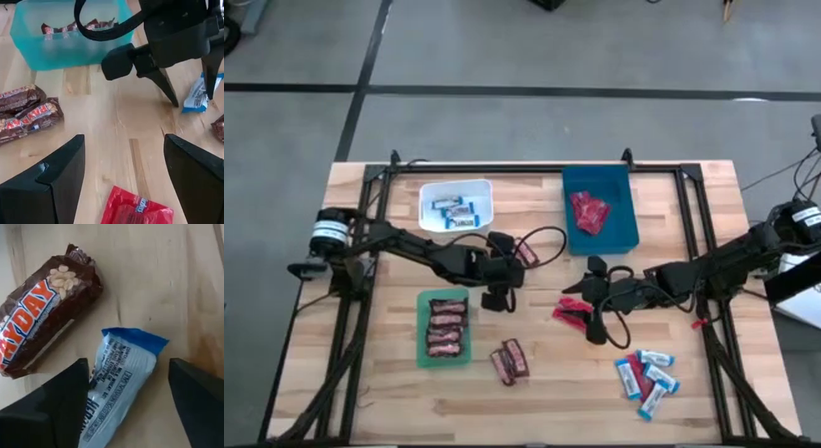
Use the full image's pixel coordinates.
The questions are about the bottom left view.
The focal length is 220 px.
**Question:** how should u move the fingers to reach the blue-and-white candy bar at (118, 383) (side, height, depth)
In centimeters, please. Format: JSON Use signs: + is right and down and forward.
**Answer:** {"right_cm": -0.6, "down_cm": 0.2, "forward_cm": -1.1}

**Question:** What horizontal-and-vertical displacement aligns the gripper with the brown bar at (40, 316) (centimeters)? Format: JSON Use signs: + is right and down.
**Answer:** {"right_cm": -4.6, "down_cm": -2.2}

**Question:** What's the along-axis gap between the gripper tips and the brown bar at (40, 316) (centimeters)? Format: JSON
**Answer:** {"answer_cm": 1.2}

